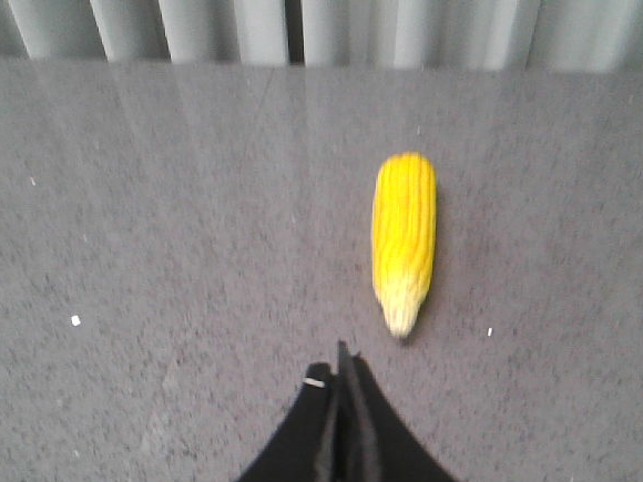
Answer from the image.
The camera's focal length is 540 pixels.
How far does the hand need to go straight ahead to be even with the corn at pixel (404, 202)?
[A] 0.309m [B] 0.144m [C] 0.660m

A

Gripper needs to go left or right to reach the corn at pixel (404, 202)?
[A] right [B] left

A

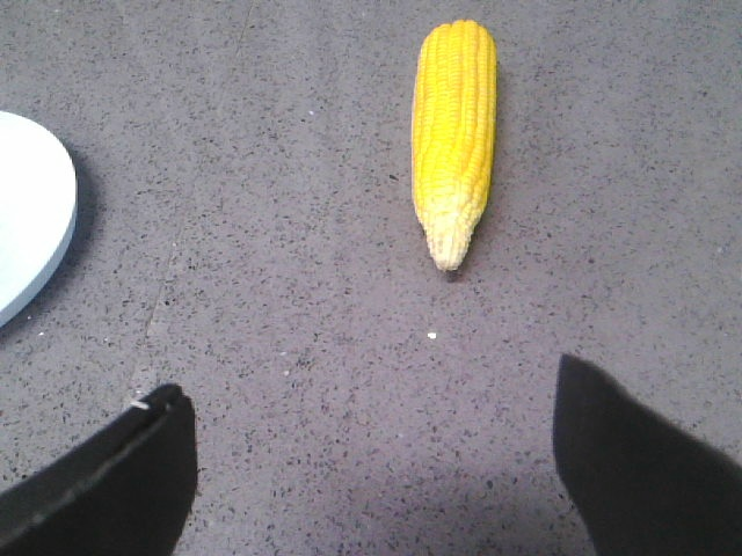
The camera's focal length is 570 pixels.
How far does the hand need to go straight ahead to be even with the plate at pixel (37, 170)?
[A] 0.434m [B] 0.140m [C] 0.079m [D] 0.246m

D

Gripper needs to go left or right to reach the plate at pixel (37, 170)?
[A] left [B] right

A

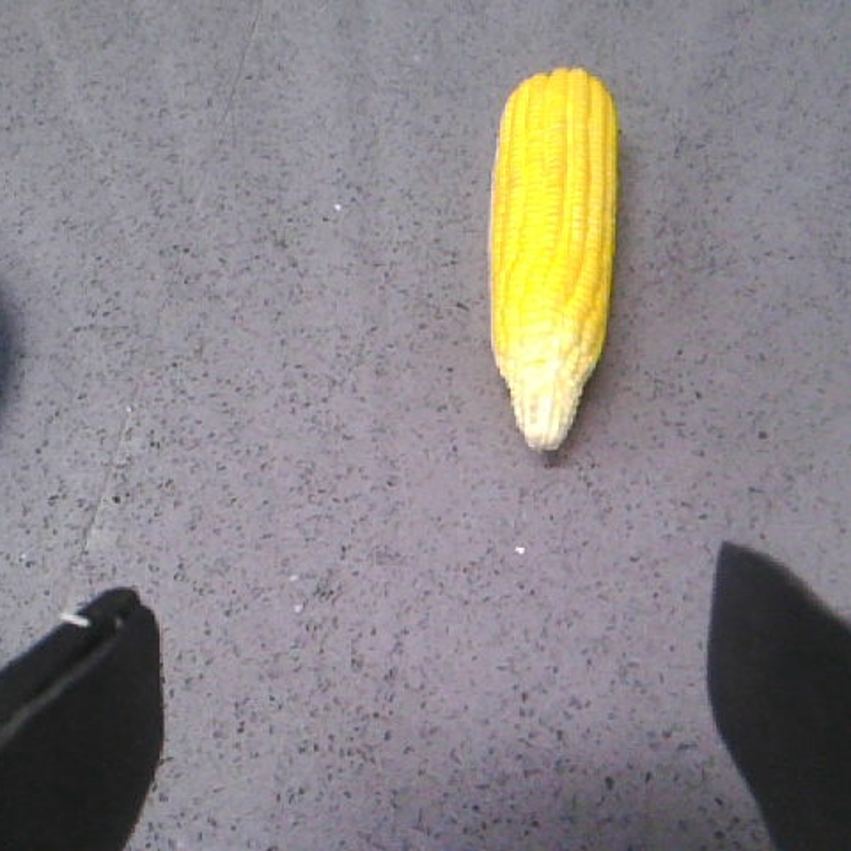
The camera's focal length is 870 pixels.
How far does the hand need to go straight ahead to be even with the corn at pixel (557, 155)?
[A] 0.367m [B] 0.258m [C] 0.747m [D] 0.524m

B

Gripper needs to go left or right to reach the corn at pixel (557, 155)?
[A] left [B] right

B

